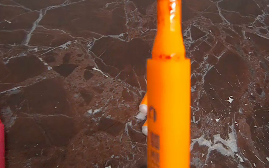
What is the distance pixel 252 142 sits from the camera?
11.83 inches

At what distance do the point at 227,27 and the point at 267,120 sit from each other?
0.223 m

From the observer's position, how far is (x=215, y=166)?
0.275 m

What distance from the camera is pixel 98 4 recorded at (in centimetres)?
42.0

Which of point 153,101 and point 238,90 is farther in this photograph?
point 238,90

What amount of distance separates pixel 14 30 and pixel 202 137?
327 mm

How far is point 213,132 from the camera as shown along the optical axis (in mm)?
301

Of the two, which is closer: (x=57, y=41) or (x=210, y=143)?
(x=210, y=143)

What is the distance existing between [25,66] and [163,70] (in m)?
0.304

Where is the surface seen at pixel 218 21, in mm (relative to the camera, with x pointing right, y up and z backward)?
(203, 141, -458)

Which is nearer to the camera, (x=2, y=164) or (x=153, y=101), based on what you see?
(x=153, y=101)

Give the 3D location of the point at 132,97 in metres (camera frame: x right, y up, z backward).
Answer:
(0.000, -0.017, -0.316)

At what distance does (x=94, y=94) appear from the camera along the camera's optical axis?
1.018 ft

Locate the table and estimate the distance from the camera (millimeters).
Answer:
(68,21), 380 millimeters

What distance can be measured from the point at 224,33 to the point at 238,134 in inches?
9.01

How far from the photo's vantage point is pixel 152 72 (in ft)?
0.214

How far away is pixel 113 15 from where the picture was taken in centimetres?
40.8

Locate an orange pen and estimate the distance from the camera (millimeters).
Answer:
(168, 100), 64 millimeters

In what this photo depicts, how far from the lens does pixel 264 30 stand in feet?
1.543
